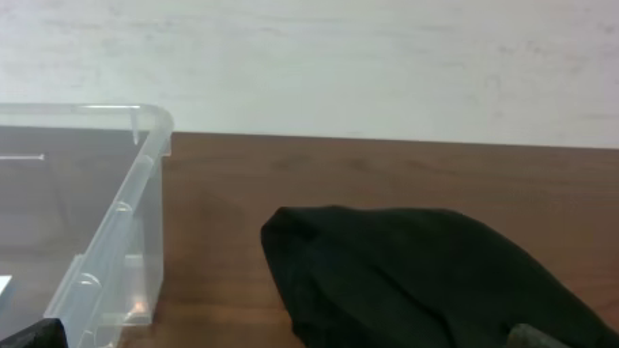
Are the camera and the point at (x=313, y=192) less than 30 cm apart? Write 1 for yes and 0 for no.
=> 0
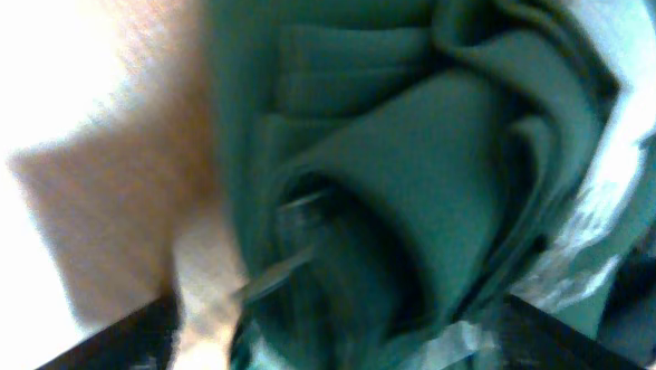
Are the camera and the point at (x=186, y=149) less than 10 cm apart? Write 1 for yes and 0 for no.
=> 1
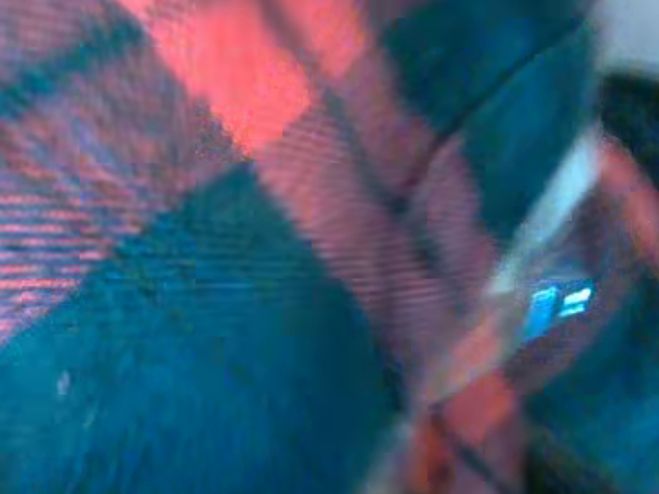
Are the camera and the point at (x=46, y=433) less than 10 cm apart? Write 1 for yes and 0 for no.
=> 1
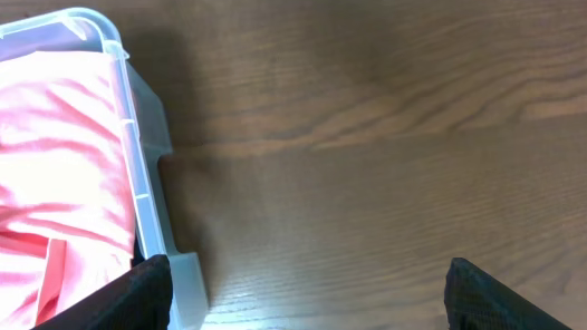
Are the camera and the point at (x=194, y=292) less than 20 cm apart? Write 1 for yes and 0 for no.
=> 0
